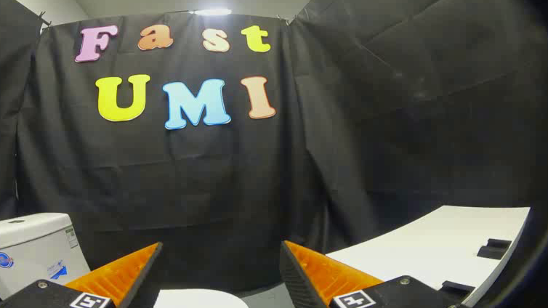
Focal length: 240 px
I want the one farther from the camera, the point at column 184, row 186 or the point at column 235, row 113. Tell me briefly.
Probably the point at column 235, row 113.
Estimate depth: the point at column 306, row 158. Answer in a sentence.
I'd say 1.4 m.
closest to cam between the point at column 214, row 33 and the point at column 54, row 237? Tell me briefly.
the point at column 54, row 237
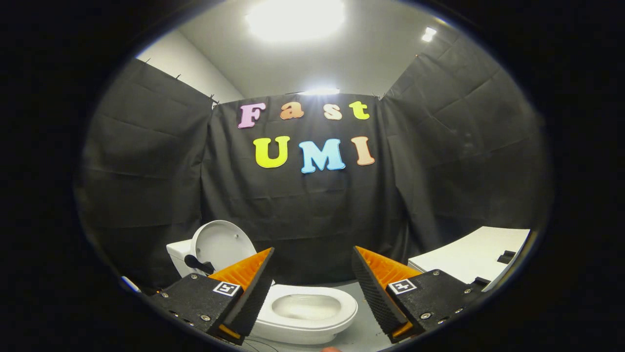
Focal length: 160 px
I want the one farther from the camera, the point at column 337, row 300 or the point at column 404, row 261. Tell me briefly.
Probably the point at column 404, row 261.
Estimate depth: the point at column 214, row 88. Answer in a sentence.
I'd say 1.8 m.
closest to cam between the point at column 372, row 181 and the toilet lid at pixel column 221, row 244? Tell me briefly.
the toilet lid at pixel column 221, row 244
